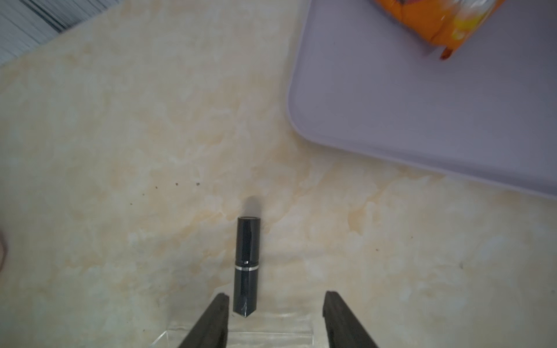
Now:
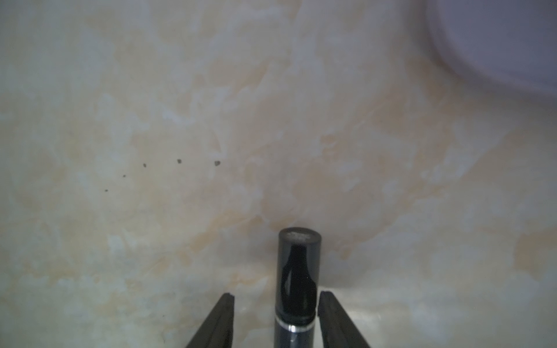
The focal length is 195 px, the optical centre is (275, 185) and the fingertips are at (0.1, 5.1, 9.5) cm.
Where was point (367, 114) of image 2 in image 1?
[271, 156]
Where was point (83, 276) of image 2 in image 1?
[107, 263]
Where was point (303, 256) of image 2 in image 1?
[249, 225]
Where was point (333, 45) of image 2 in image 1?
[253, 125]
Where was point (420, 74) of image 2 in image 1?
[292, 137]
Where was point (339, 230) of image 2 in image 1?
[263, 217]
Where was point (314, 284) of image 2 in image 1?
[256, 242]
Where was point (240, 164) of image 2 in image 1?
[210, 184]
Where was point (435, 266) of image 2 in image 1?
[312, 233]
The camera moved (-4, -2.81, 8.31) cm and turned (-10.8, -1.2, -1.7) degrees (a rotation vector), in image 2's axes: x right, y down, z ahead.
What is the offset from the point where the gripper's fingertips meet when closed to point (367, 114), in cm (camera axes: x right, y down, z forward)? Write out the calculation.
In image 1: (271, 156)
Lens distortion: small
With the camera's turn undone = (271, 156) rotated by (10.8, 1.2, 1.7) degrees = (276, 117)
Shift in x = 276 - 367 = -91 px
Pixels from centre = 276 - 275 = 1 px
Depth = (focal length · move right - pixels from centre · move ahead) / shift = (195 · (-4) - 1 · 8.31) / (-91) = (-780 - 8.31) / (-91) = -788.31 / (-91) = 8.7 cm
Right of the camera ≈ 4.1 cm
Down from the camera ≈ -3.0 cm
Offset = (right, down, depth) - fingertips = (4.1, -3.0, 8.7) - (0.1, 5.1, 9.5) = (4.0, -8.1, -0.8) cm
Would closing now pinch that exact spot? no
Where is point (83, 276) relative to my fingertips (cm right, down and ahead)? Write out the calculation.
In image 1: (107, 263)
Lens distortion: small
With the camera's turn undone = (107, 263) rotated by (10.8, 1.2, 1.7) degrees = (121, 217)
Shift in y = 217 - 276 = -59 px
Pixels from centre = 217 - 185 = 32 px
Depth = (focal length · move down - pixels from centre · move ahead) / shift = (195 · (-2.81) - 32 · 8.31) / (-59) = (-547.95 - 265.92) / (-59) = -813.87 / (-59) = 13.8 cm
Right of the camera ≈ -13.7 cm
Down from the camera ≈ 6.0 cm
Offset = (right, down, depth) - fingertips = (-13.7, 6.0, 13.8) - (0.1, 5.1, 9.5) = (-13.8, 0.9, 4.3) cm
Would closing now pinch that exact spot? no
